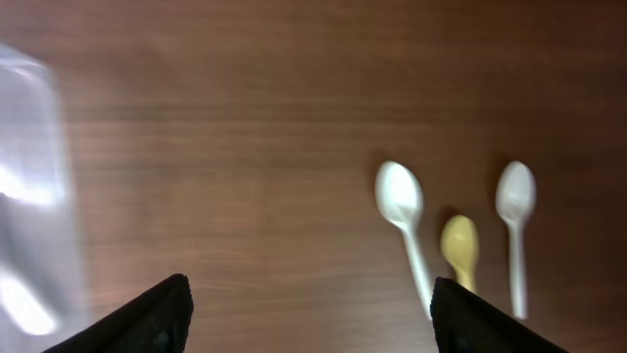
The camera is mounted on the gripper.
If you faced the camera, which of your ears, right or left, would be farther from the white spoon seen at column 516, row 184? right
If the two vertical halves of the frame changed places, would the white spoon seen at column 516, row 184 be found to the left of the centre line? yes
